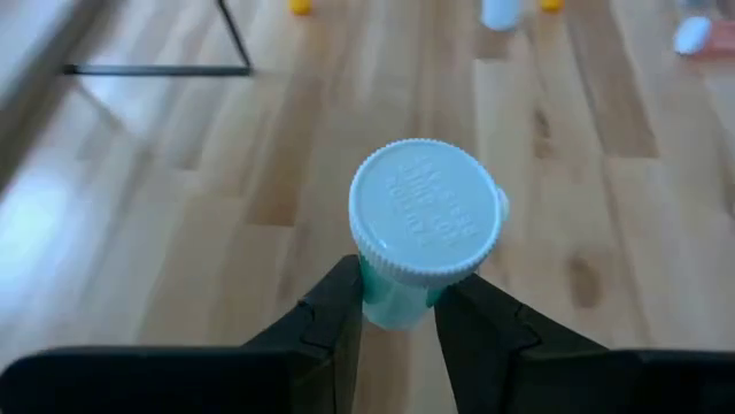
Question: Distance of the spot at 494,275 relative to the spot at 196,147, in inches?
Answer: 10.1

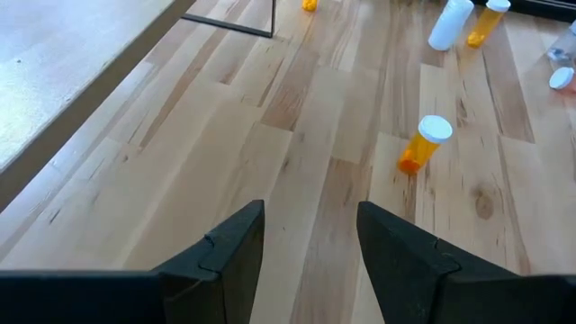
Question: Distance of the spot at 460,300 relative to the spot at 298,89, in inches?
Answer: 12.4

